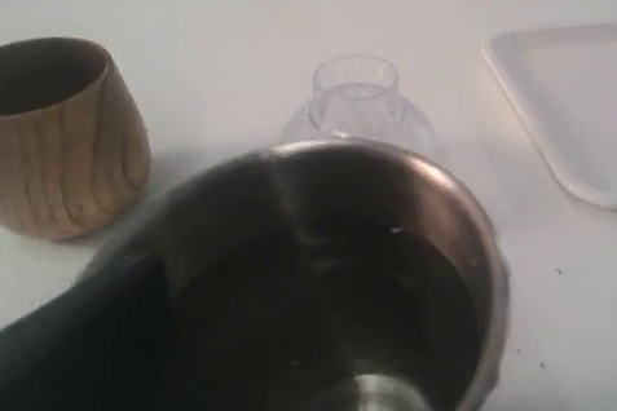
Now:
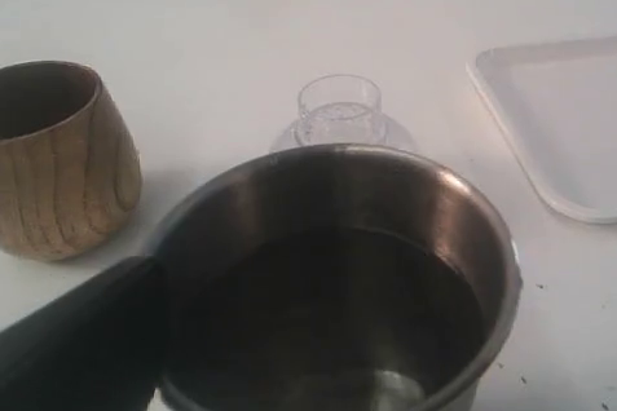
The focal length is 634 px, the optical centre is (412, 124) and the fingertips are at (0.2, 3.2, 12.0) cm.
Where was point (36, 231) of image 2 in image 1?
[43, 211]
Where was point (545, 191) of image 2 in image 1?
[562, 175]
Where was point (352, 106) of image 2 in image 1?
[368, 87]
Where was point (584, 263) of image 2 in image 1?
[600, 248]
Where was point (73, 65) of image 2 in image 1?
[82, 41]
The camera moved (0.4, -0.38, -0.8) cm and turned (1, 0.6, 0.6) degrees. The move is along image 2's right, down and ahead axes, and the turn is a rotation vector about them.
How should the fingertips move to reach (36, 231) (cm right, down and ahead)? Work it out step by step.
In image 1: (43, 211)
Lens distortion: small
With the camera's turn undone = (43, 211) rotated by (-1, -0.6, -0.6) degrees = (34, 227)
Disparity in y = 227 - 231 = -4 px, too small to triangulate
Depth ≈ 27.8 cm
Right of the camera ≈ -16.2 cm
Down from the camera ≈ 4.7 cm
Offset = (right, down, depth) - fingertips = (-16.2, 4.7, 27.8) - (0.2, 3.2, 12.0) = (-16.4, 1.5, 15.8) cm
If I closed now, would that point be between the fingertips? no
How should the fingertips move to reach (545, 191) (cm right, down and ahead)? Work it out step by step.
In image 1: (562, 175)
Lens distortion: small
With the camera's turn undone = (562, 175) rotated by (-1, -0.6, -0.6) degrees = (556, 184)
Disparity in x = 556 - 545 = 11 px
Pixels from centre = 556 - 412 = 144 px
Depth = (focal length · move right - pixels from centre · move ahead) / disparity = (634 · 0.4 - 144 · (-0.8)) / 11 = (253.6 - (-115.2)) / 11 = 368.8 / 11 = 33.5 cm
Right of the camera = (x - centre x) · depth / focal length = (545 - 412) · 33.5 / 634 = 7.0 cm
Down from the camera = (y - centre y) · depth / focal length = (191 - 124) · 33.5 / 634 = 3.5 cm
Offset = (right, down, depth) - fingertips = (7.0, 3.5, 33.5) - (0.2, 3.2, 12.0) = (6.8, 0.3, 21.5) cm
If I closed now, would that point be between the fingertips? no
